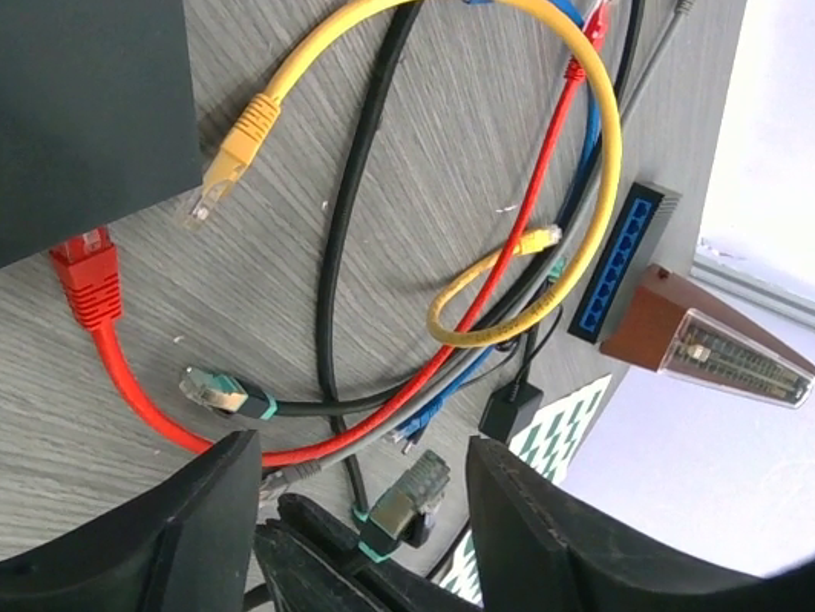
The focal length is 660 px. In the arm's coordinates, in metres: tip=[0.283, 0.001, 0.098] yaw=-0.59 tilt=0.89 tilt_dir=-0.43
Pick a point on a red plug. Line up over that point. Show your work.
Red plug: at (86, 256)
Spot straight below the gripper: (357, 438)
Offset right in the picture ≈ -0.014 m
Offset up in the picture ≈ 0.025 m
Picture right, in the arm's axes = (cos(yaw), sin(yaw)) = (cos(-0.59), sin(-0.59)) = (0.831, -0.556)
Picture up, in the arm's axes = (-sin(yaw), cos(yaw)) = (0.556, 0.831)
Move = offset right × picture right + offset up × picture up = -0.014 × (0.831, -0.556) + 0.025 × (0.556, 0.831) = (0.002, 0.029) m
Target = tip + move = (0.283, 0.001) + (0.002, 0.029) = (0.285, 0.030) m
Distance to move = √(0.002² + 0.029²) = 0.029 m
Lined up to begin with (within 0.02 m)? 0.029 ≥ 0.02, so no
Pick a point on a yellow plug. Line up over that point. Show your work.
Yellow plug: at (252, 126)
Spot straight below the gripper: (357, 438)
Offset right in the picture ≈ 0.044 m, after correcting for the viewing angle (in raw pixels, the point is left of the landing spot)
Offset up in the picture ≈ 0.037 m
Picture right, in the arm's axes = (cos(yaw), sin(yaw)) = (cos(-0.59), sin(-0.59)) = (0.831, -0.556)
Picture up, in the arm's axes = (-sin(yaw), cos(yaw)) = (0.556, 0.831)
Move = offset right × picture right + offset up × picture up = 0.044 × (0.831, -0.556) + 0.037 × (0.556, 0.831) = (0.057, 0.006) m
Target = tip + move = (0.283, 0.001) + (0.057, 0.006) = (0.340, 0.007) m
Distance to move = √(0.057² + 0.006²) = 0.057 m
Lined up to begin with (within 0.02 m)? 0.057 ≥ 0.02, so no
